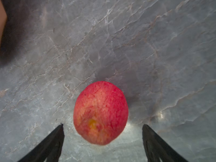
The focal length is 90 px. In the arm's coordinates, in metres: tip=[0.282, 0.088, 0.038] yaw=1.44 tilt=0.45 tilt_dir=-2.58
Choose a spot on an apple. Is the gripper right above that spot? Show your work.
Apple: pixel (100, 112)
Going straight down, the gripper lands at: (101, 129)
Gap right in the picture ≈ 0.005 m
Gap up in the picture ≈ 0.028 m
Picture right, in the arm's axes = (cos(yaw), sin(yaw)) = (cos(1.44), sin(1.44)) = (0.130, 0.991)
Picture up, in the arm's axes = (-sin(yaw), cos(yaw)) = (-0.991, 0.130)
Move = gap right × picture right + gap up × picture up = 0.005 × (0.130, 0.991) + 0.028 × (-0.991, 0.130) = (-0.027, 0.009) m
New position = tip + move = (0.282, 0.088) + (-0.027, 0.009) = (0.255, 0.097) m
Distance to move = √((-0.027)² + 0.009²) = 0.028 m
Lined up (within 0.02 m)? 0.028 ≥ 0.02, so no
